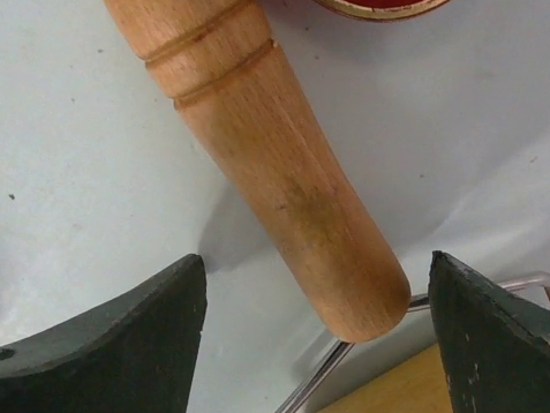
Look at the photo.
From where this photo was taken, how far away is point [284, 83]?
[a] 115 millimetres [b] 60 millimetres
[a]
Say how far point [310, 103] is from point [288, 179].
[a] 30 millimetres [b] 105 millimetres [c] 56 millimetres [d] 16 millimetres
[a]
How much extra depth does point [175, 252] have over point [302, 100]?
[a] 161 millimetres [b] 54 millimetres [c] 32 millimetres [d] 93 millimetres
[c]
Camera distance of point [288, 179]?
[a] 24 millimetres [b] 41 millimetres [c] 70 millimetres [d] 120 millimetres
[d]
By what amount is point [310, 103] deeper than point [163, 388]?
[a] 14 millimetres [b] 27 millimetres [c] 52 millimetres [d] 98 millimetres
[b]
